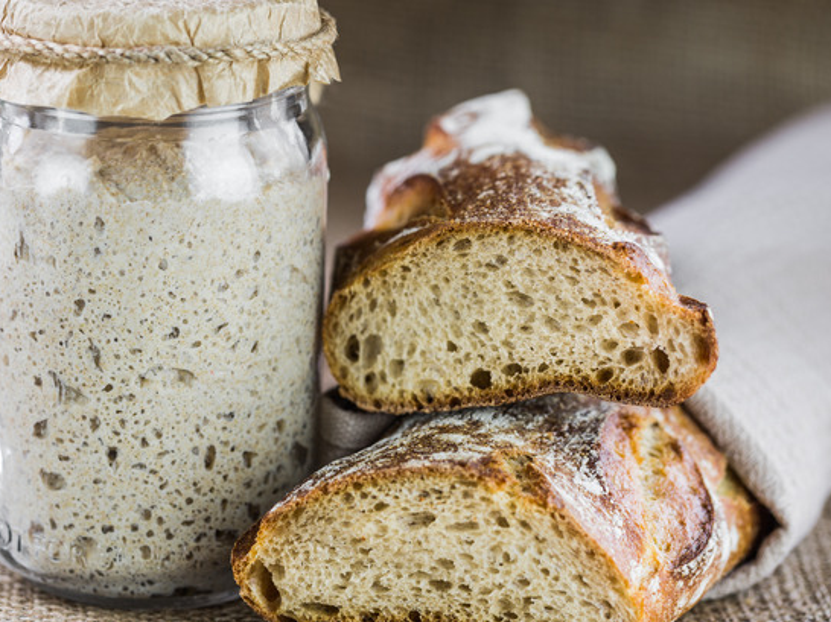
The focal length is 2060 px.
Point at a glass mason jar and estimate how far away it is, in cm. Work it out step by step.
Position in the image: (105, 335)
Opposite edges: (92, 116), (119, 604)
Size in the image = √((119 − 92)² + (604 − 116)²) = 489 px
True size ≈ 11.2 cm
Depth = focal length × true size ÷ size in the image = 2060 × 11.2 ÷ 489 = 47.2 cm
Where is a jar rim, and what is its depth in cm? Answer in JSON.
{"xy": [181, 119], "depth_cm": 45.1}
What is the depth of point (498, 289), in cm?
47.1
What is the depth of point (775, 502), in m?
0.508
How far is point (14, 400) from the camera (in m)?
0.474
